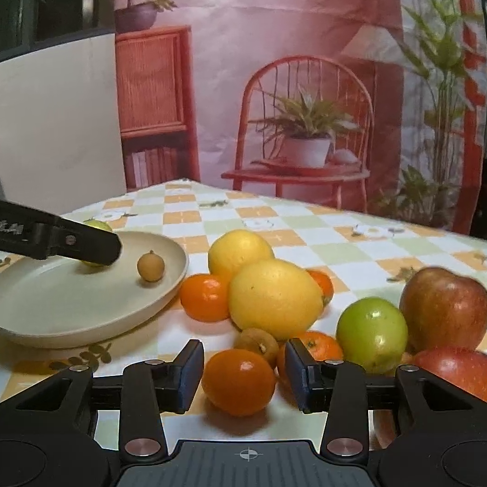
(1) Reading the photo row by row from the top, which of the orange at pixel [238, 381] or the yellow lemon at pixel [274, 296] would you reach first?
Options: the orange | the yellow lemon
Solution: the yellow lemon
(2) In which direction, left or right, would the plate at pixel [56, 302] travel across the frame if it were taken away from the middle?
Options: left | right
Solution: left
